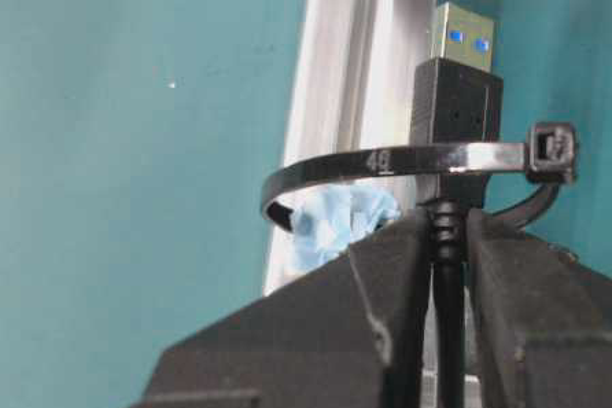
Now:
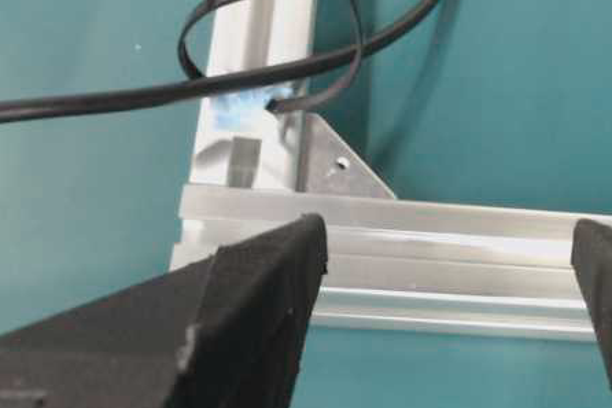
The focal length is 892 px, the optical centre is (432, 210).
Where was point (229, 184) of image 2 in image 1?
hidden
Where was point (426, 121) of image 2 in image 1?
[549, 220]
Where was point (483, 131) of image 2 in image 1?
out of view
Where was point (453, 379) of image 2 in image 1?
out of view
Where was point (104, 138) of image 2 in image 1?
[125, 225]
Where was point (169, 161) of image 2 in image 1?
[213, 265]
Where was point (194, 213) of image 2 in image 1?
hidden
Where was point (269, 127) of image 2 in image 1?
hidden
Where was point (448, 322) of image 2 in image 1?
out of view
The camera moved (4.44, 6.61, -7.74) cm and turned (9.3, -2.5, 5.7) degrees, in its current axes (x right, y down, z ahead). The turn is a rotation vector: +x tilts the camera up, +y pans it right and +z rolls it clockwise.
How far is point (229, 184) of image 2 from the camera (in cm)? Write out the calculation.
Match in image 1: hidden, so can't triangulate
Depth by eye ≈ 25.0 cm
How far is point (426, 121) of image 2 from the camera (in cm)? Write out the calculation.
Match in image 1: (549, 220)
Lens distortion: small
Corrected for the turn = (549, 220) rotated by (-9.3, 2.5, -5.7) degrees = (599, 353)
Disparity in y = 353 − 121 = 232 px
Pixels from centre = 353 − 210 = 143 px
Depth = (focal length × move down − pixels from centre × move ahead) ÷ disparity = (892 × 6.61 − 143 × (-7.74)) ÷ 232 = (5896.12 − (-1106.82)) ÷ 232 = 7002.94 ÷ 232 = 30.2 cm
